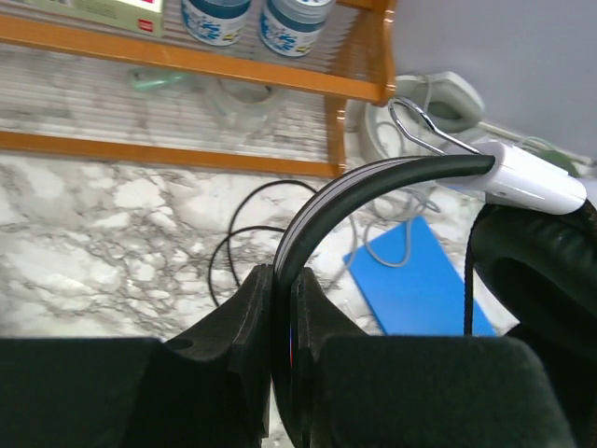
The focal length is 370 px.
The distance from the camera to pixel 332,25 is 18 inches.
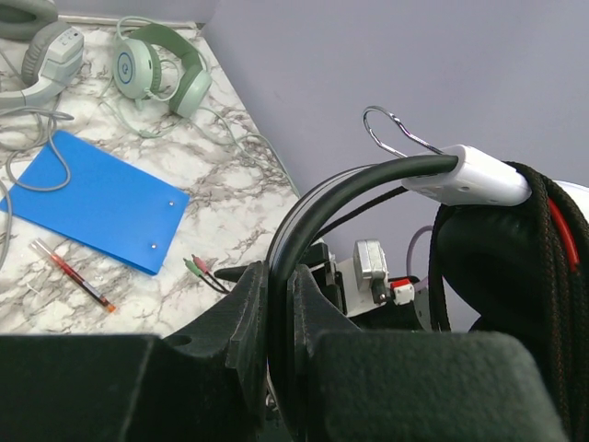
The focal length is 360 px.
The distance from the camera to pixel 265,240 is 31 inches.
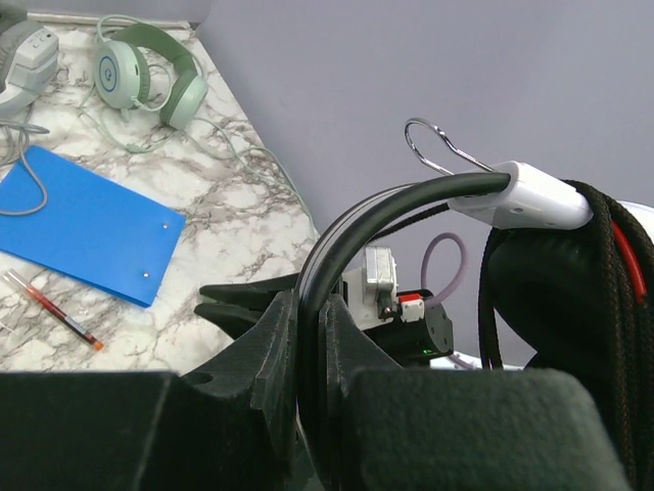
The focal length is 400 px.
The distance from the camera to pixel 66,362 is 19 inches.
